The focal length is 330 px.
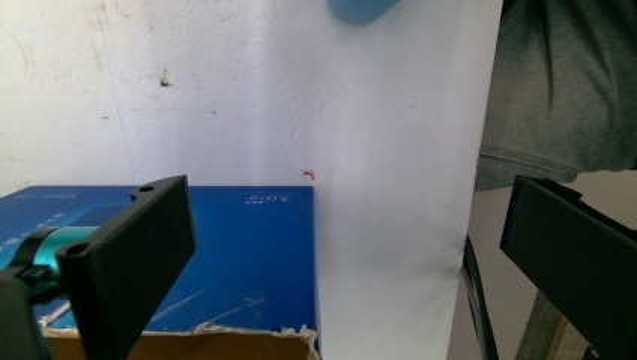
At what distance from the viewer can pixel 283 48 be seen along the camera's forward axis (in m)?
0.245

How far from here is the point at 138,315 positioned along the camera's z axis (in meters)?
0.072

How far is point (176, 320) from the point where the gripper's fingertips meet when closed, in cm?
8.9

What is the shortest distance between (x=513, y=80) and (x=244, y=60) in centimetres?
26.9

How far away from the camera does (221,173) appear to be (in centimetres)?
27.6

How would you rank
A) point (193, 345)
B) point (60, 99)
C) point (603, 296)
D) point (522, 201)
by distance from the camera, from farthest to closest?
point (60, 99)
point (193, 345)
point (522, 201)
point (603, 296)

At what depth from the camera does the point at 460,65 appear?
251mm

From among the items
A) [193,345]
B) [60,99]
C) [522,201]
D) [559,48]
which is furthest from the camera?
[559,48]

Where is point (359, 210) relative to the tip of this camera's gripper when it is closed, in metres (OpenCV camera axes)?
(0.027, 0.020, 0.176)

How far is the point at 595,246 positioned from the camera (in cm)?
6.9

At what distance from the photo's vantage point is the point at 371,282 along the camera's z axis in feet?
1.030

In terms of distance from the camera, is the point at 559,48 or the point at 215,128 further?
the point at 559,48

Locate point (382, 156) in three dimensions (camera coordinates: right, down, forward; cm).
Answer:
(5.3, -2.0, 27.4)

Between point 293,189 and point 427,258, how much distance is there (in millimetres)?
144

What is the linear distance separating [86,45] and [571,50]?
17.00 inches

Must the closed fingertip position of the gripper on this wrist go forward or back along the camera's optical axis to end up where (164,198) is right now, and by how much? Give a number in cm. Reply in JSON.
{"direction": "back", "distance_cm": 3.0}

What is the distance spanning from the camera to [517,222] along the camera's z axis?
0.093 metres

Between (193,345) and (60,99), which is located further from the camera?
(60,99)

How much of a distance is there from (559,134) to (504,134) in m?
0.053

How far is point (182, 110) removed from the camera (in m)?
0.259

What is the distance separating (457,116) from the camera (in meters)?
0.264

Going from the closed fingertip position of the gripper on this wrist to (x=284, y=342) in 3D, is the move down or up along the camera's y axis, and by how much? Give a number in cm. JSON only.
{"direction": "down", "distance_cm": 5.9}

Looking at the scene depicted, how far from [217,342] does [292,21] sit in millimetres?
213

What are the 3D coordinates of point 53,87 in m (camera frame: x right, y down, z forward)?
(-0.207, -0.072, 0.252)

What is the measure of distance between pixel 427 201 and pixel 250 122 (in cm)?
16.7

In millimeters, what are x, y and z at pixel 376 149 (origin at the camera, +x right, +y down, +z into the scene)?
(48, -26, 271)
